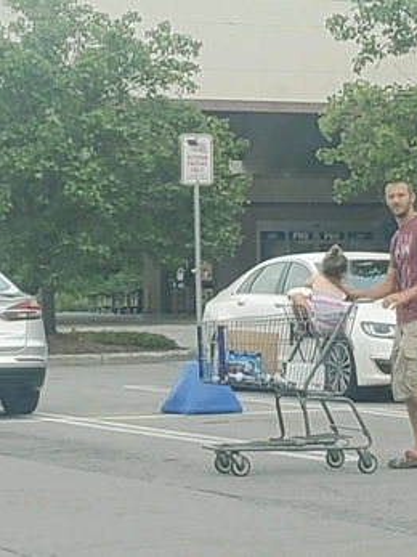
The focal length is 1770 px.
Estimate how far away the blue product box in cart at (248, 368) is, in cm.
1092.2
